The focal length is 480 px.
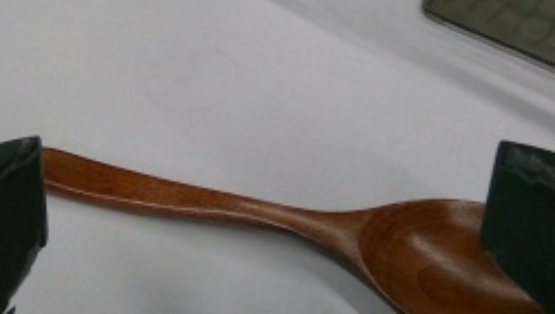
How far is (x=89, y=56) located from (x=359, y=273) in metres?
0.147

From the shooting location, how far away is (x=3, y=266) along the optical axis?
67 millimetres

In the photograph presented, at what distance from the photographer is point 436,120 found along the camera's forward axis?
177 mm

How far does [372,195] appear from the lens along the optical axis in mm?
159

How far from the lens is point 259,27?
21.4cm

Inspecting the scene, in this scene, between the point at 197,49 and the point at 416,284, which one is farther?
the point at 197,49

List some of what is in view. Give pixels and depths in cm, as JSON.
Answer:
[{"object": "wooden spoon", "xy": [266, 224], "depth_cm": 14.8}]

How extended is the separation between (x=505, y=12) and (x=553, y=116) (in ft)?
0.153

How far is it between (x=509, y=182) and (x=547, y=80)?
0.123 metres

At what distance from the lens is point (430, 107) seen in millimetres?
181

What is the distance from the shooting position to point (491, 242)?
0.094 meters

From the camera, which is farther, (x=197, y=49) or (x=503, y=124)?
(x=197, y=49)

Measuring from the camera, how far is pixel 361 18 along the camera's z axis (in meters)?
0.215

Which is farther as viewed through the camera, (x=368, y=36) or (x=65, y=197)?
(x=368, y=36)

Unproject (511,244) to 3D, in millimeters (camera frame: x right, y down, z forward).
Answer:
(39, 15, 89)

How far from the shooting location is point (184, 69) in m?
0.199

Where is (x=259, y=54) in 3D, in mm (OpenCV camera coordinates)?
(-8, -44, 203)

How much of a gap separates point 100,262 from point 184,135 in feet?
0.179
